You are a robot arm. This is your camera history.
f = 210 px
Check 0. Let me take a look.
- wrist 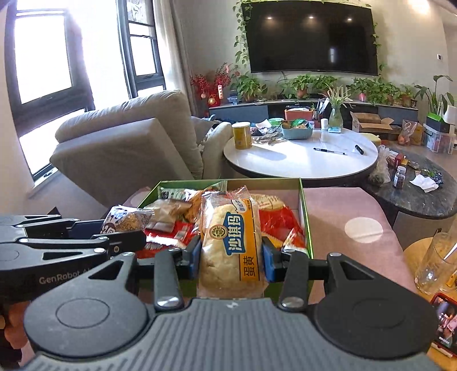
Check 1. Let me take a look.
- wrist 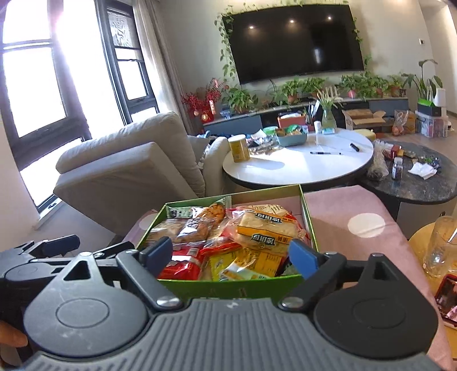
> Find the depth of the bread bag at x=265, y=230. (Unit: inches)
Approximately 9.5 inches
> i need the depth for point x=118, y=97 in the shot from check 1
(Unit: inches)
Approximately 64.2 inches
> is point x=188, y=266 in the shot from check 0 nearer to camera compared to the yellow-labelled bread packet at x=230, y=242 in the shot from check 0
Yes
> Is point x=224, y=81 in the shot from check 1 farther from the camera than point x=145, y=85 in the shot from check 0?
Yes
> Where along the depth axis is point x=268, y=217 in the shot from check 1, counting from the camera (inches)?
Approximately 10.2 inches
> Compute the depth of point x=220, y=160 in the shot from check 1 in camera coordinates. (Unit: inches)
Approximately 40.7 inches
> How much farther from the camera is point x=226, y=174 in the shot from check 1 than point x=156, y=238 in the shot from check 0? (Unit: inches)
29.7 inches
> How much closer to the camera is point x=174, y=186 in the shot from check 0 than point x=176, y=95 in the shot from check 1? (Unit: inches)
72.3 inches
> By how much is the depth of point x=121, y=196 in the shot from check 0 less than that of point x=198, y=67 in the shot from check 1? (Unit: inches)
56.6 inches
